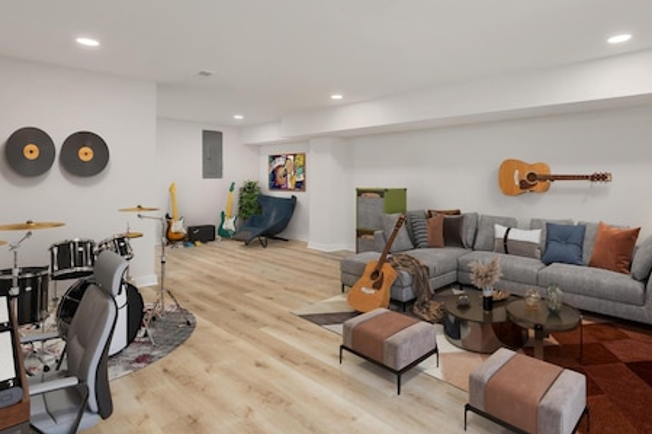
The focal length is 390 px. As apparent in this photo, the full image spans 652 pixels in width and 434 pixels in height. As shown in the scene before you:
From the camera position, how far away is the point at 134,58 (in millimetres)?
4088

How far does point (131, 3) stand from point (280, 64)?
167 cm

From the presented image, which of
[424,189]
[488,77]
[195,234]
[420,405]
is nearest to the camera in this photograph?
[420,405]

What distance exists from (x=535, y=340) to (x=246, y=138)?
24.8 feet

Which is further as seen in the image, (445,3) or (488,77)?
(488,77)

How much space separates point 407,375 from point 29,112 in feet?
15.1

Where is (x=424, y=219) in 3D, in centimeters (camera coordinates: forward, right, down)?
(547, 141, 2)

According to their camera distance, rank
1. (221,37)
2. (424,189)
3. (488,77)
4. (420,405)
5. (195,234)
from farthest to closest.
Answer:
(195,234) > (424,189) > (488,77) > (221,37) > (420,405)

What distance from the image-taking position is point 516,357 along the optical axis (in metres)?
2.38

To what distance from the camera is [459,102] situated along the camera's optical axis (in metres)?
4.77

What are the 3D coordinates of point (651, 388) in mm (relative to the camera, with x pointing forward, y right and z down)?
(2618, 2211, 1152)

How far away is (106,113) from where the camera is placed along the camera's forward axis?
479cm

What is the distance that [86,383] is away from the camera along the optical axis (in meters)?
1.74

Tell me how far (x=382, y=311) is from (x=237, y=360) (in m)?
1.21

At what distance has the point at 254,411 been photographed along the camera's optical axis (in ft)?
8.44

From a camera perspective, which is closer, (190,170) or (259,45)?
(259,45)

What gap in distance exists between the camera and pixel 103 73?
4692 millimetres

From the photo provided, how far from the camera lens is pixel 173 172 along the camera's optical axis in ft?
28.1

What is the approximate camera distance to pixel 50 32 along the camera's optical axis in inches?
134

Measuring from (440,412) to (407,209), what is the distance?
4.30 m

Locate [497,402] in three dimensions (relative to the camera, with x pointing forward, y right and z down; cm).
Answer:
(212, 92, 98)

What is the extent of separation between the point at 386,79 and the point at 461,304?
281cm
